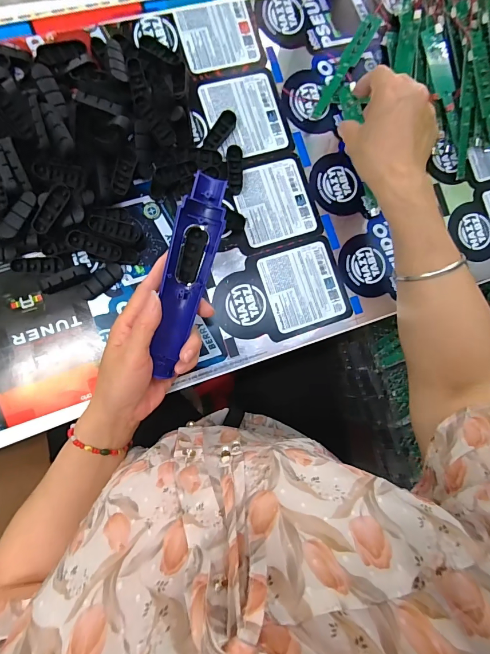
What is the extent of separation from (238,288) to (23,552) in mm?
316

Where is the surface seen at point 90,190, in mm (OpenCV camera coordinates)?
(-146, -127, 338)

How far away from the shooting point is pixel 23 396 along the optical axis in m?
0.33

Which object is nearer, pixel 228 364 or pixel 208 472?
pixel 208 472

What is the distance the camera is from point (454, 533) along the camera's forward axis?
0.632 feet

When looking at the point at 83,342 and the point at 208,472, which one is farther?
the point at 83,342

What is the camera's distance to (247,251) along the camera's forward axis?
377 millimetres

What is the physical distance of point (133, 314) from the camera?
0.30 metres

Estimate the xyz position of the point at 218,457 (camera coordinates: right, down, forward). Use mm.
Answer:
(-21, 106, 272)

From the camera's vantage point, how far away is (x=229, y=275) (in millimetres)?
371

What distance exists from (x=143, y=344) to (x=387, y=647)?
0.25 metres

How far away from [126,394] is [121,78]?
0.984ft

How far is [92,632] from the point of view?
0.563ft

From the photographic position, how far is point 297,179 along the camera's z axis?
398 mm

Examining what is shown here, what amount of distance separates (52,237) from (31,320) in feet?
0.27

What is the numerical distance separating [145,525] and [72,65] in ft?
1.36

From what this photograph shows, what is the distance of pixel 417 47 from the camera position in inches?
16.50

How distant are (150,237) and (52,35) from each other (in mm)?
218

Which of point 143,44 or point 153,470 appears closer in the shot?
point 153,470

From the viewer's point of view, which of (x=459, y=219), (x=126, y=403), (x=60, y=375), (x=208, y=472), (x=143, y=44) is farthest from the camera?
(x=459, y=219)

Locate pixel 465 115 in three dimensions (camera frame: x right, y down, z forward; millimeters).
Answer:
(251, -239, 420)

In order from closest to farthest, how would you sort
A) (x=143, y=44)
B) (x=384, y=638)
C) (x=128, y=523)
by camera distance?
(x=384, y=638)
(x=128, y=523)
(x=143, y=44)

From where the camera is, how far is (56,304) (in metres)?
0.34
